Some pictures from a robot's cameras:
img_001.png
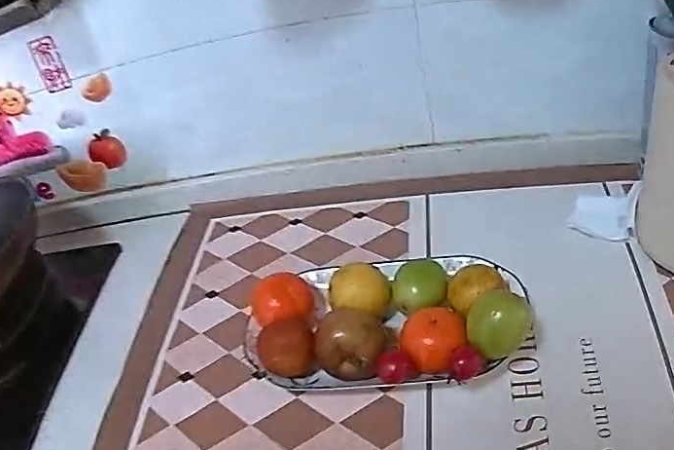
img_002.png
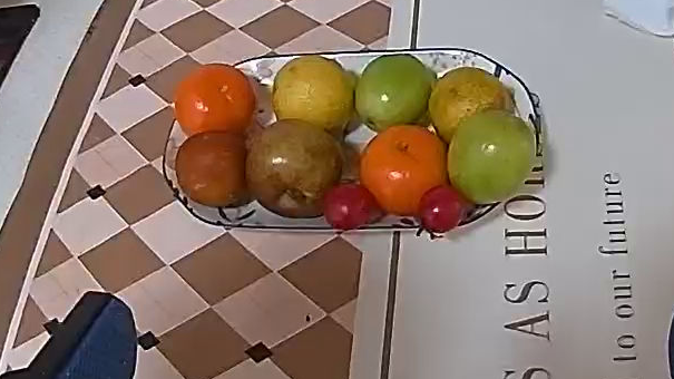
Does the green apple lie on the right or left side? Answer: Right
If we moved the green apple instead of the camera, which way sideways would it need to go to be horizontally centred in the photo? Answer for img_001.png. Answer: Left
